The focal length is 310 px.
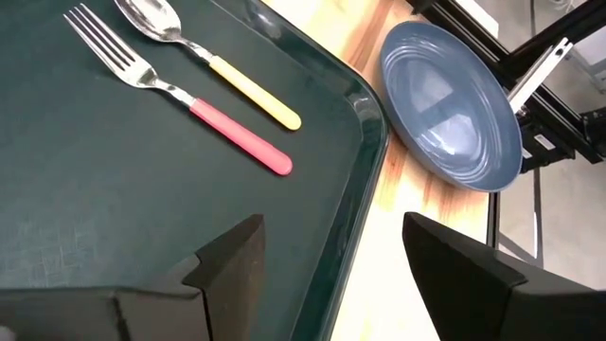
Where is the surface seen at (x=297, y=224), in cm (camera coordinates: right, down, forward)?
(-0.7, 4.3, 26.3)

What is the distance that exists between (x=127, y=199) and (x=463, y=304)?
0.699ft

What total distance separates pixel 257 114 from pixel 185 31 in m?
0.10

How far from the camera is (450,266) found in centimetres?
7.7

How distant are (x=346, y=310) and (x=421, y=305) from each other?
0.284 feet

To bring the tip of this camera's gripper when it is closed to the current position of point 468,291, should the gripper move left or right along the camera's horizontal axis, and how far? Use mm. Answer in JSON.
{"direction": "right", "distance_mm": 27}

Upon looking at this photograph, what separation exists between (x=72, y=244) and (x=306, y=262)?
0.16m

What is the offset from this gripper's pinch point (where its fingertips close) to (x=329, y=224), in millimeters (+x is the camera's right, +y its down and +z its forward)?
(12, 27, 166)

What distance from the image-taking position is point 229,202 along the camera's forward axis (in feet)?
0.80

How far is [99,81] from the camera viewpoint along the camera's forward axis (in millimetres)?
230

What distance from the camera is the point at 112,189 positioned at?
20.9 centimetres

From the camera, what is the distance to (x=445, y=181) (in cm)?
37.5

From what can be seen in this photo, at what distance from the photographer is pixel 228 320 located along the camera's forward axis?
70mm

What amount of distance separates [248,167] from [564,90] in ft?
13.04

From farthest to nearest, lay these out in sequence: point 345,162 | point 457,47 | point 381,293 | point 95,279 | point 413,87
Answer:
point 457,47 > point 413,87 > point 345,162 > point 381,293 > point 95,279

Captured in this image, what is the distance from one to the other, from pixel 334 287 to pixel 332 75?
21.6 cm

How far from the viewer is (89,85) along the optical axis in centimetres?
22.5

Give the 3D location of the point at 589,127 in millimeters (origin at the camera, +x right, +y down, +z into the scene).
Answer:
(565, -93, 605)

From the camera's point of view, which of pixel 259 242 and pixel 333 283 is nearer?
pixel 259 242

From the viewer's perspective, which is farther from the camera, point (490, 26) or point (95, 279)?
point (490, 26)

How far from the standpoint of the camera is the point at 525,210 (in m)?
2.09

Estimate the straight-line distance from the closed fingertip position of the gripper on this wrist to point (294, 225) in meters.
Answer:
0.15

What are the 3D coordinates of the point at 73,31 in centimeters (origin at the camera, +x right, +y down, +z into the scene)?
(-17.9, -11.0, 23.4)

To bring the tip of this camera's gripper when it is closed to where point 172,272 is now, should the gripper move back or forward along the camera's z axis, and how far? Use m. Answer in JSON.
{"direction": "back", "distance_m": 0.044}

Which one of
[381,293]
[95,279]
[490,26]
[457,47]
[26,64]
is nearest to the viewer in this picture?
[95,279]

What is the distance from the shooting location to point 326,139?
310 millimetres

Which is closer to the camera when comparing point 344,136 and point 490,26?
point 344,136
